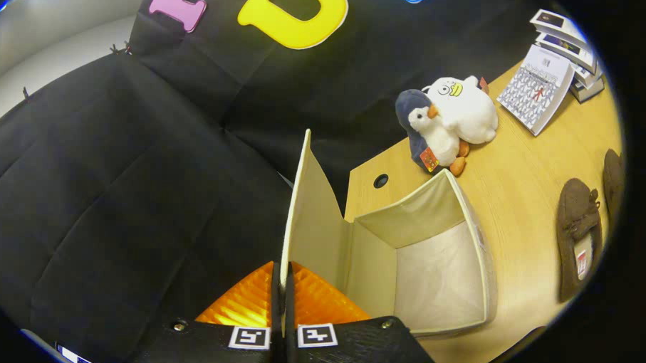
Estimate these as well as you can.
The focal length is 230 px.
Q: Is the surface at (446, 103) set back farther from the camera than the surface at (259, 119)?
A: Nope
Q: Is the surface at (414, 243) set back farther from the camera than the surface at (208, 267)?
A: Nope
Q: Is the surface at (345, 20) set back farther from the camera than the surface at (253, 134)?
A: Nope
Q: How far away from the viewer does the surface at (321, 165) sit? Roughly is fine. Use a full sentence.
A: By my estimate, the surface at (321, 165) is 96 cm from the camera.
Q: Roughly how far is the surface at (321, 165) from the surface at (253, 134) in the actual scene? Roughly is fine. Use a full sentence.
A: The surface at (321, 165) and the surface at (253, 134) sit about 31 cm from each other.
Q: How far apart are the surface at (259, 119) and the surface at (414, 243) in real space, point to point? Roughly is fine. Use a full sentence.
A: The surface at (259, 119) and the surface at (414, 243) are 72 cm apart.
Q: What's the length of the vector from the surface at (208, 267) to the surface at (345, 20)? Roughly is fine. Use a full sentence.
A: The distance from the surface at (208, 267) to the surface at (345, 20) is 94 cm.
